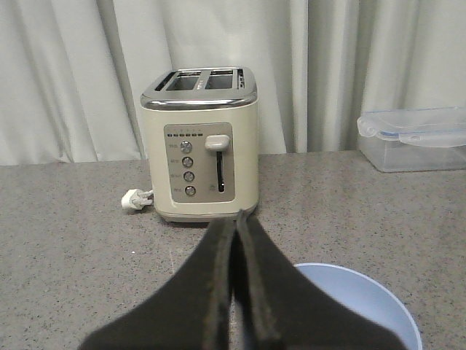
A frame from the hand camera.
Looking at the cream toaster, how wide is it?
5.6 inches
